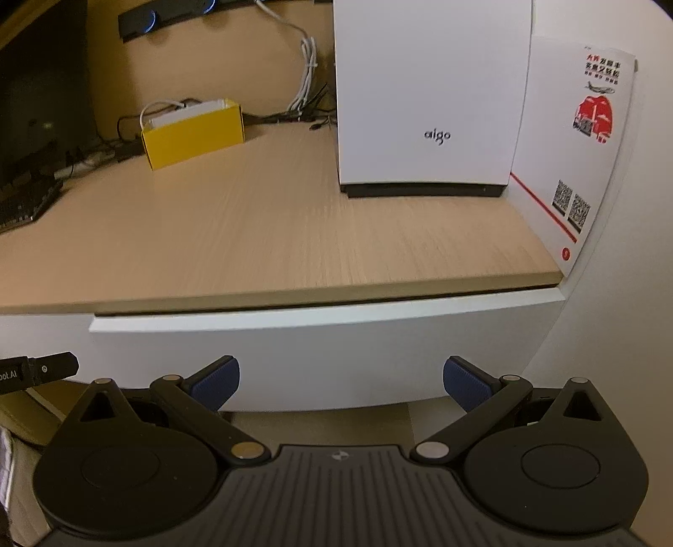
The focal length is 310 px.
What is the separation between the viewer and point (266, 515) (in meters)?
0.039

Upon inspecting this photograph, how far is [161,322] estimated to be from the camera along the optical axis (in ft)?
0.796

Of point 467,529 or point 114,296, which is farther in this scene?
point 114,296

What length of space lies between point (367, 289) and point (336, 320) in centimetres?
3.4

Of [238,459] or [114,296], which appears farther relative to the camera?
[114,296]

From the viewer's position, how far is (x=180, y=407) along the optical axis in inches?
2.74

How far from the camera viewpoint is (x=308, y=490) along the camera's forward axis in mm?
46

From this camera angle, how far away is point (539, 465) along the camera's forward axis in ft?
0.149

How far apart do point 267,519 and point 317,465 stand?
0.054 ft

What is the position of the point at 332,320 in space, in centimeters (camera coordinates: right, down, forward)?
(-0.8, 2.3, 23.7)

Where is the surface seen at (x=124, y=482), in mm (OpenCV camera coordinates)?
(-40, 35, 39)

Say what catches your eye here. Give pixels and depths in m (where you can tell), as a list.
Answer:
- light wood desktop (268, 235)
- yellow box (193, 132)
- white computer case (429, 93)
- white card (576, 139): 0.173 m

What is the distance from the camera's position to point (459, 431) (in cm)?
6.2

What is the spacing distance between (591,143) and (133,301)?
1.325 ft

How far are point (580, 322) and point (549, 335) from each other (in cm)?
4.6

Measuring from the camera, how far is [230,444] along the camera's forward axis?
58mm

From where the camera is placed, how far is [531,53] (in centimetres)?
18.3
